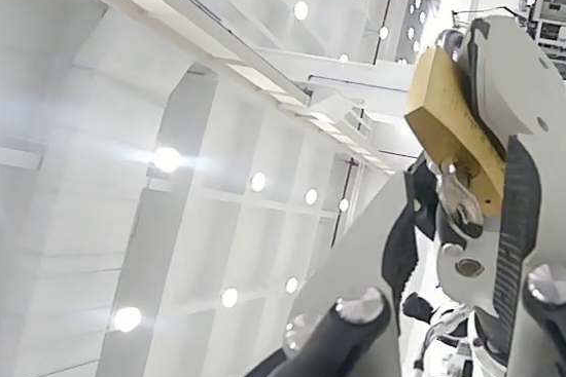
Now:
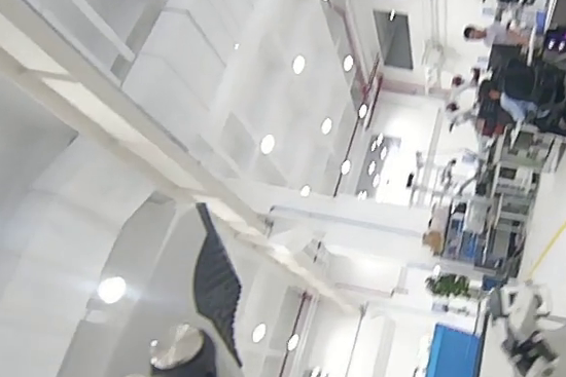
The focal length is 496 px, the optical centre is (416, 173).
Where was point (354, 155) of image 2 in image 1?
[392, 20]
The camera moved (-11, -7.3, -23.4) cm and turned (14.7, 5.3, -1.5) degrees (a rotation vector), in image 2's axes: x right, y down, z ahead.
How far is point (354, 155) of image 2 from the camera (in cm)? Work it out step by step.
In image 1: (392, 20)
Lens distortion: small
With the camera's turn undone = (392, 20) rotated by (-14.7, -5.3, 1.5) degrees = (350, 150)
Parallax in y = 150 - 155 = -5 px, too small to triangulate
Depth by eye ≈ 657.0 cm
